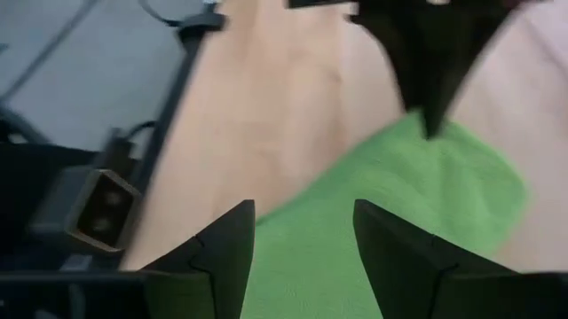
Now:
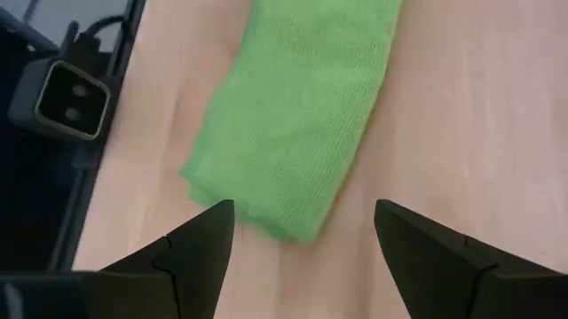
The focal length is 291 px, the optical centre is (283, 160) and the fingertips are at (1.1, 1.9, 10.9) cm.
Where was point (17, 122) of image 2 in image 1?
[37, 237]
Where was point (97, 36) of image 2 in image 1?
[129, 141]
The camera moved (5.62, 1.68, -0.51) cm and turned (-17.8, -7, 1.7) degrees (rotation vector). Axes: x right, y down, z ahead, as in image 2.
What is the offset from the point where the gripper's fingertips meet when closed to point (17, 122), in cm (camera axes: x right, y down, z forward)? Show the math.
In image 1: (37, 237)
Lens distortion: small
Corrected for the turn = (37, 237) rotated by (17.8, 7, -1.7) degrees = (100, 148)
Disparity in x = 100 - 17 = 83 px
Pixels from centre = 100 - 283 = -183 px
Depth = (focal length × move right - pixels from centre × move ahead) / disparity = (291 × 5.62 - (-183) × (-0.51)) / 83 = (1635.42 - 93.33) / 83 = 1542.09 / 83 = 18.6 cm
Right of the camera ≈ -17.3 cm
Down from the camera ≈ -2.5 cm
Offset = (right, down, depth) - fingertips = (-17.3, -2.5, 18.6) - (1.1, 1.9, 10.9) = (-18.4, -4.4, 7.7) cm
Between the fingers? no
